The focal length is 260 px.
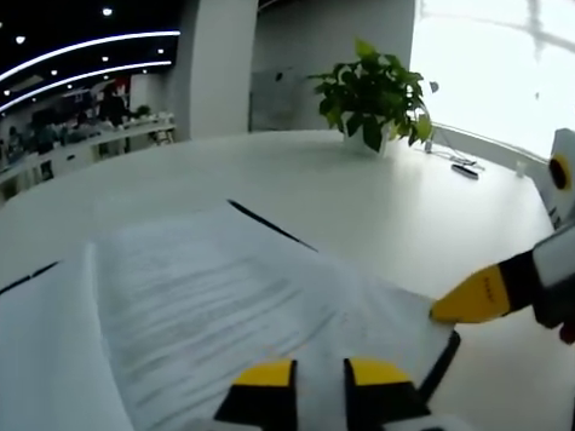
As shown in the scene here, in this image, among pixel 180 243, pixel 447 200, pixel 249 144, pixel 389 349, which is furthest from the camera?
pixel 249 144

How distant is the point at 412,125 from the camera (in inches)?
28.14

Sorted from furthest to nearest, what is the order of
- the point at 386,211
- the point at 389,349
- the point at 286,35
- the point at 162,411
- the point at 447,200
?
the point at 286,35, the point at 447,200, the point at 386,211, the point at 389,349, the point at 162,411

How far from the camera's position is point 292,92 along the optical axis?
3.056m

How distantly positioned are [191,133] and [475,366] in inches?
111.52

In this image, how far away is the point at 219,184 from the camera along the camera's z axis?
425 millimetres

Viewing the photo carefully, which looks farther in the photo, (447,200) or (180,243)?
(447,200)

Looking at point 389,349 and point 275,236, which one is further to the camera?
point 275,236

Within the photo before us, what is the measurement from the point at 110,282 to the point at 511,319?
1.144 ft

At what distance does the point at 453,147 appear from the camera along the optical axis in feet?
6.099

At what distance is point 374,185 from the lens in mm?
447

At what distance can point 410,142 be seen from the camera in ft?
2.443

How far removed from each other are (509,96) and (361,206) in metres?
2.213

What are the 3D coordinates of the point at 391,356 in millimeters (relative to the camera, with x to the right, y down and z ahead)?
(55, 77, 115)

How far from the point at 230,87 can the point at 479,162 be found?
8.308 ft

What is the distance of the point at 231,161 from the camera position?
0.582 m

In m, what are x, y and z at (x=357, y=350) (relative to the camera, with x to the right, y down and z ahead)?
(0.038, 0.075, 0.123)

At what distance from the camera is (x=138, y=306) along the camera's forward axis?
0.152 metres

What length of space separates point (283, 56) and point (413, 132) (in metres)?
3.085

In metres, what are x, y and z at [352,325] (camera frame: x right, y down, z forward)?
(0.039, 0.067, 0.141)

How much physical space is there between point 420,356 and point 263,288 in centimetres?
11.6

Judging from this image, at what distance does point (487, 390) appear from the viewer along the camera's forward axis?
0.093 metres

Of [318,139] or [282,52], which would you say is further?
[282,52]
